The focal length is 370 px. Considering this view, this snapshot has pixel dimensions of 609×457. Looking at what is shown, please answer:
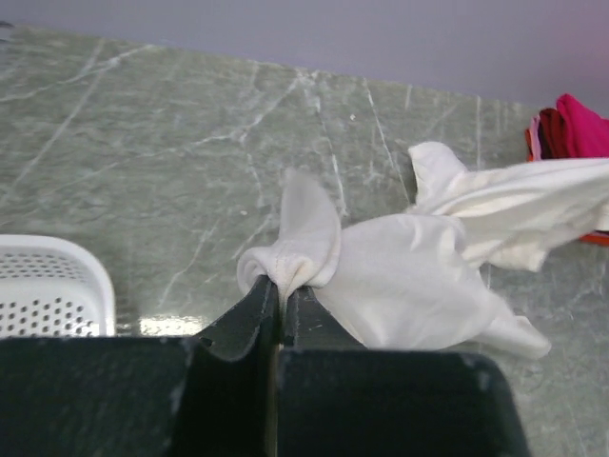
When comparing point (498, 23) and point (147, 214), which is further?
point (498, 23)

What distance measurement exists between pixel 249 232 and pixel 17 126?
1.061 feet

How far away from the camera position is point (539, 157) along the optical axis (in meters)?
0.66

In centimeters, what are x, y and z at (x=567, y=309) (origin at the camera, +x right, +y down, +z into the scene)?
(42.3, 12.6, 58.8)

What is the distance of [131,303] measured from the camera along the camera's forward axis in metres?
0.43

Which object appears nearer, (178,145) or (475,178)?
(475,178)

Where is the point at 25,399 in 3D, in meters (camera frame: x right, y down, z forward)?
(-0.023, 0.014, 0.031)

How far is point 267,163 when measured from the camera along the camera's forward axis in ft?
1.78

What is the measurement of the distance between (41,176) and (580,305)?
81.0 centimetres

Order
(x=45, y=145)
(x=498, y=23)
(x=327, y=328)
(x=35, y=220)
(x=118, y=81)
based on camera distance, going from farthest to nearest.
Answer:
(x=498, y=23)
(x=118, y=81)
(x=45, y=145)
(x=35, y=220)
(x=327, y=328)

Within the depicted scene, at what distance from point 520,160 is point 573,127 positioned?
0.10m

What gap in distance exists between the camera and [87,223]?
1.469ft

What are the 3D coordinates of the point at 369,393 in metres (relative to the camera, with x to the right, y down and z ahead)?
(0.006, 0.014, 0.031)

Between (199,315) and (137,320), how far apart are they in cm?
6.9

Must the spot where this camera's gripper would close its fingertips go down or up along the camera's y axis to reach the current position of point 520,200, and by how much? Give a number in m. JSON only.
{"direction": "up", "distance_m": 0.051}

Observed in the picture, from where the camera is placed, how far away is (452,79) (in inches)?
26.67

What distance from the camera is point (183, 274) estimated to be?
456 millimetres

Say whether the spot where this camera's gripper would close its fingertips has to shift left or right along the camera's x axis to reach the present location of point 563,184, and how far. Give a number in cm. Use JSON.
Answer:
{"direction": "right", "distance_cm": 27.9}

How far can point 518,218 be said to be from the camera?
0.43 metres

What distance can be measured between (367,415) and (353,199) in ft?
1.76

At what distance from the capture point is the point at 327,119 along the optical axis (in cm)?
59.9

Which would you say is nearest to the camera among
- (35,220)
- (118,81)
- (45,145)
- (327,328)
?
(327,328)

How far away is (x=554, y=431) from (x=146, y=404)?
653 millimetres

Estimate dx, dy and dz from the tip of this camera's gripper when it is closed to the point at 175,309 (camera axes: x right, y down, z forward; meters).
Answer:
(-0.145, 0.076, 0.290)

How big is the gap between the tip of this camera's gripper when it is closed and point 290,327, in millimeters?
61

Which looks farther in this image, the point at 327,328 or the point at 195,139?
the point at 195,139

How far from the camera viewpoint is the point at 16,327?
1.270 feet
